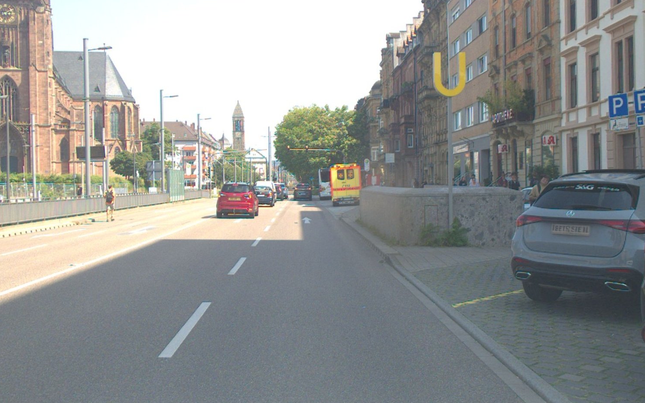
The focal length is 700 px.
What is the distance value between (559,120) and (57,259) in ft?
94.2

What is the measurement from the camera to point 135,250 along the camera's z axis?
16607 mm

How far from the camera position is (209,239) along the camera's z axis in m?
19.9

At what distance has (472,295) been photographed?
9789 millimetres

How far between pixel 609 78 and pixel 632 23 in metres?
2.89

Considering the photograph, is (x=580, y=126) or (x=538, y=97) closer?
(x=580, y=126)

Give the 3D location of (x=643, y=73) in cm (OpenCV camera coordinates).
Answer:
(1254, -477, 2747)

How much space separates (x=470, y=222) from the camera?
17.1 metres

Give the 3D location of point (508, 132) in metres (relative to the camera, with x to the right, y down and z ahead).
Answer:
(11.42, -4.05, 43.22)

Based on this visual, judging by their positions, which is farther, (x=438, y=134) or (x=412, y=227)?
(x=438, y=134)

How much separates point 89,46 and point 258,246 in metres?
23.1

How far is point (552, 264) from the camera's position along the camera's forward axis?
8331 millimetres

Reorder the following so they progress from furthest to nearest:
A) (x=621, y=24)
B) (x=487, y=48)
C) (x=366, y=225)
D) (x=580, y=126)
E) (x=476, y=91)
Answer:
(x=476, y=91) → (x=487, y=48) → (x=580, y=126) → (x=621, y=24) → (x=366, y=225)

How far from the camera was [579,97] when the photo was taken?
116 ft

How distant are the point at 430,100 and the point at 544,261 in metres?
60.6

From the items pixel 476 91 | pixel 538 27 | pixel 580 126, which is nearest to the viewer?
pixel 580 126

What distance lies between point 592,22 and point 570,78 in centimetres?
379

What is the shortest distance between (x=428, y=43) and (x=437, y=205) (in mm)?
58755

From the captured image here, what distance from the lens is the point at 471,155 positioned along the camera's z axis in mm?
55898

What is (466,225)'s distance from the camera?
17.1 meters

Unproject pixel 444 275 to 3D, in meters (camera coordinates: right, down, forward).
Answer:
(2.06, 1.19, 11.93)

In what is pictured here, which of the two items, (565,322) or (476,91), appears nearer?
(565,322)

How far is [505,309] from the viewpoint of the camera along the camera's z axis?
28.5 feet
